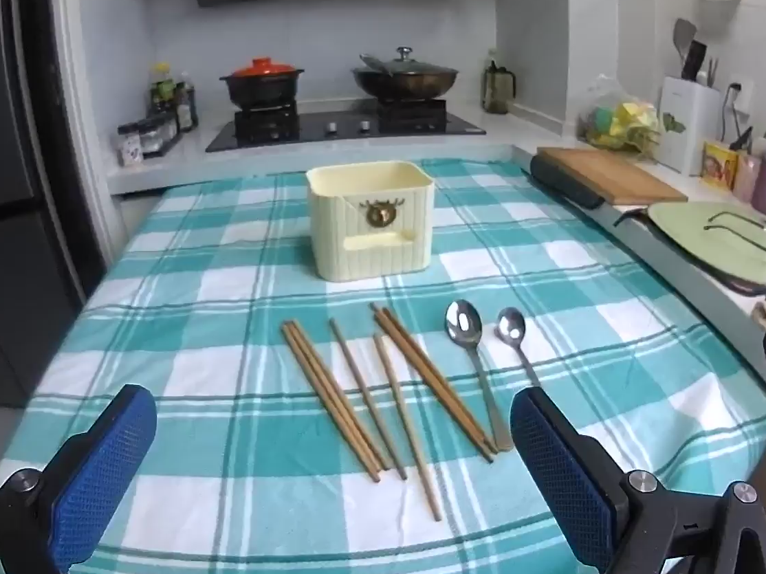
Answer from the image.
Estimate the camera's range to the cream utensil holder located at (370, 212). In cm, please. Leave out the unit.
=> 52.7
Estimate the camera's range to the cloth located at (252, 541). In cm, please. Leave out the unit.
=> 26.2
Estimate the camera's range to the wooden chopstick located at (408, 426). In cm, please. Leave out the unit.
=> 35.2
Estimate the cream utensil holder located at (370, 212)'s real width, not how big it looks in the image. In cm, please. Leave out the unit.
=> 15.7
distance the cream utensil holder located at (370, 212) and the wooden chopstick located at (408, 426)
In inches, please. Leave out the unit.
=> 10.8
